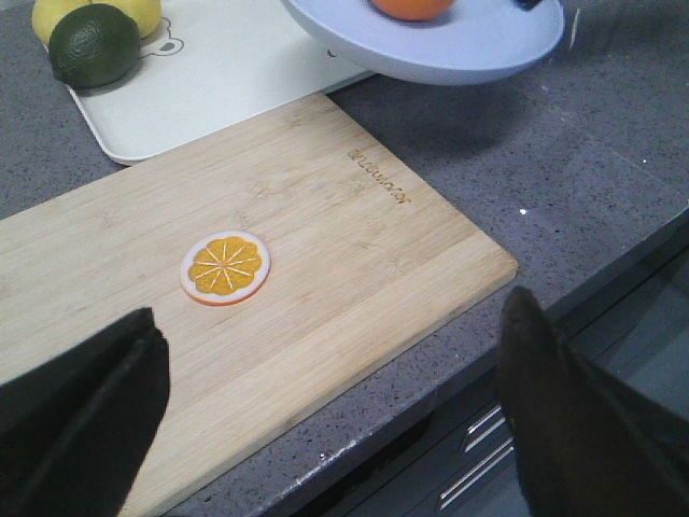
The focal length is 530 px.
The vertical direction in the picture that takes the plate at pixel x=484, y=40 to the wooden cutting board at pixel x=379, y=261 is down.
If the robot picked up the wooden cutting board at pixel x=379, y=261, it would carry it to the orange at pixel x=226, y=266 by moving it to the left in the frame.
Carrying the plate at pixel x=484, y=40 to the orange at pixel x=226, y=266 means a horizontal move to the left in the frame.
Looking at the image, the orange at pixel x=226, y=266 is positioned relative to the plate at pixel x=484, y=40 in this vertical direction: down.
